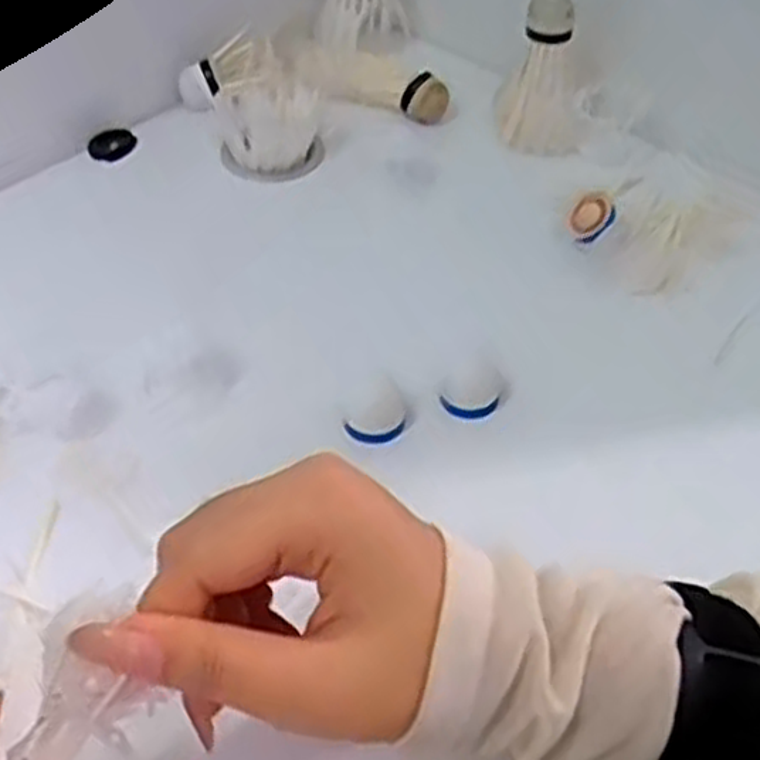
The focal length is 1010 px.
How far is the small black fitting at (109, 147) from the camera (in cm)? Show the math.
Edges: (89, 156), (135, 135)
Real size ~ 2.9 cm
Size in the image = sqrt((135 - 89)**2 + (156 - 135)**2) = 51 px
Depth = focal length * real size / size in the image = 1010 * 2.9 / 51 = 57.4 cm
